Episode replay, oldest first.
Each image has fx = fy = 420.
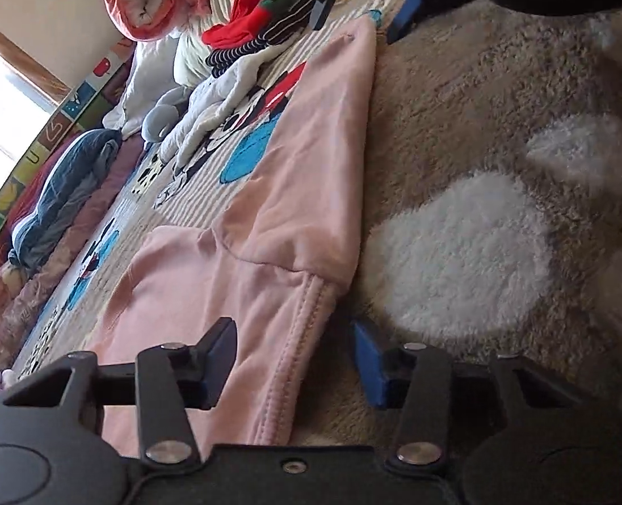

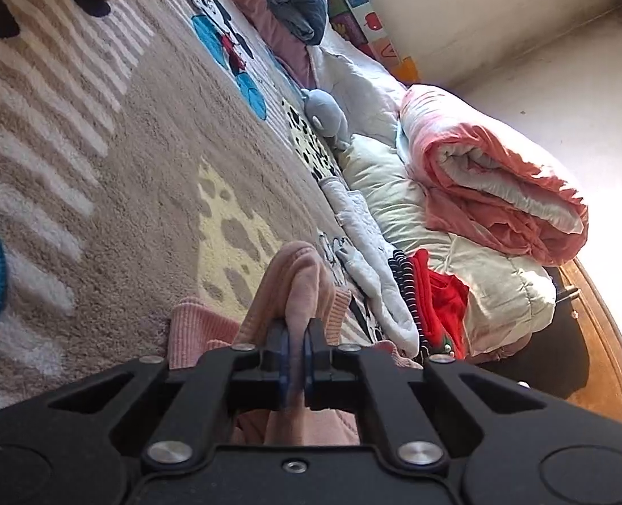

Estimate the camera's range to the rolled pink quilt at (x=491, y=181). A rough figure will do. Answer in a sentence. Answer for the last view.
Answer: The z-distance from the camera to the rolled pink quilt at (x=491, y=181) is 98 cm.
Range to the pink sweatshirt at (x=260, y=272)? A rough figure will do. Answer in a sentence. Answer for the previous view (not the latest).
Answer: From where the picture was taken, the pink sweatshirt at (x=260, y=272) is about 20 cm away.
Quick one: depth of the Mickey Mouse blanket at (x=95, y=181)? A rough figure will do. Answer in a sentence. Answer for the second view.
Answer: The Mickey Mouse blanket at (x=95, y=181) appears at a camera distance of 17 cm.
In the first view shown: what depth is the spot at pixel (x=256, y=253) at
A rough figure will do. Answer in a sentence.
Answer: The spot at pixel (x=256, y=253) is at a depth of 21 cm.
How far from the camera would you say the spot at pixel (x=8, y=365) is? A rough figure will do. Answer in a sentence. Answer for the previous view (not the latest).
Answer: Measured from the camera, the spot at pixel (x=8, y=365) is 114 cm away.
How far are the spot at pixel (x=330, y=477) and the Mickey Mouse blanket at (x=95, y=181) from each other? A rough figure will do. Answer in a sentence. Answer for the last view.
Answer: The 3D distance between the spot at pixel (x=330, y=477) and the Mickey Mouse blanket at (x=95, y=181) comes to 17 cm.
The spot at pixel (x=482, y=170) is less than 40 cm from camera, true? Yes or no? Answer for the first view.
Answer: Yes.
